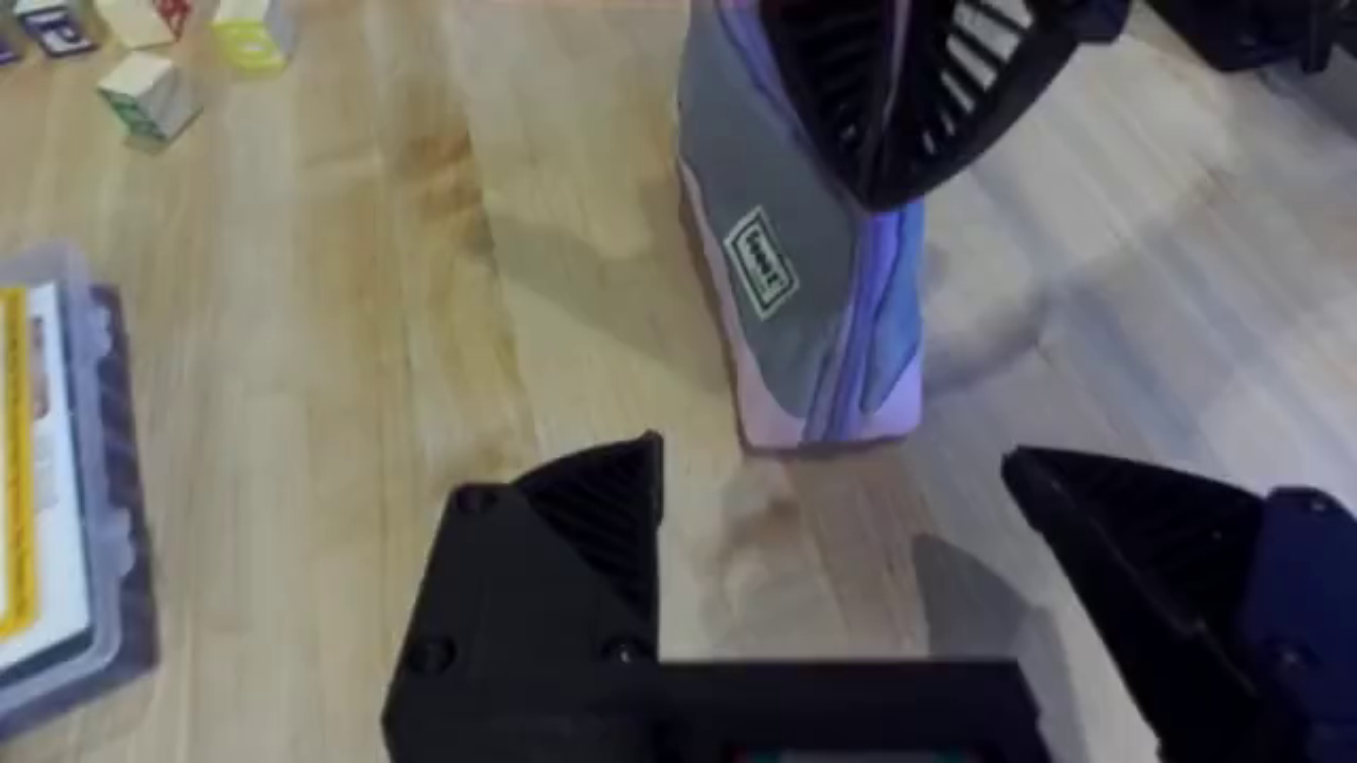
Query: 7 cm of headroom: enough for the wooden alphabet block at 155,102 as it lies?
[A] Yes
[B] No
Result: [A] Yes
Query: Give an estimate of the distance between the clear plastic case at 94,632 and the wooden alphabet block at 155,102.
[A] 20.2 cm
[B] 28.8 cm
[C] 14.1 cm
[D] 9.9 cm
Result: [B] 28.8 cm
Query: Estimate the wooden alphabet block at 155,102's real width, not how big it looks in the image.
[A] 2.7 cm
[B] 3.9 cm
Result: [B] 3.9 cm
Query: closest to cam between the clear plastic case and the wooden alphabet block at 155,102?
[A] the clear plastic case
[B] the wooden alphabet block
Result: [A] the clear plastic case
